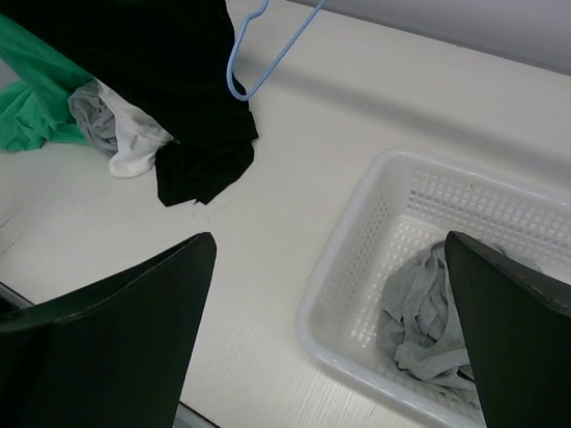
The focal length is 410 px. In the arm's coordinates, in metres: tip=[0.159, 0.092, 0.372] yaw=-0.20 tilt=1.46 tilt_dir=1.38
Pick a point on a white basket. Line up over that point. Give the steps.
White basket: pixel (411, 198)
Spot straight below the gripper: (347, 369)
Gap right in the image ~ 0.086 m
Gap up in the image ~ 0.221 m
Image right, in the arm's axes = (cos(yaw), sin(yaw)) = (cos(-0.20), sin(-0.20)) = (0.980, -0.199)
Image up, in the arm's axes = (-sin(yaw), cos(yaw)) = (0.199, 0.980)
Move = gap right * image right + gap up * image up = 0.086 * (0.980, -0.199) + 0.221 * (0.199, 0.980) = (0.128, 0.199) m
Target = tip + move = (0.159, 0.092) + (0.128, 0.199) = (0.287, 0.291) m
Length of the move = sqrt(0.128**2 + 0.199**2) = 0.237 m
Lined up to begin with (within 0.02 m)? 0.237 >= 0.02, so no
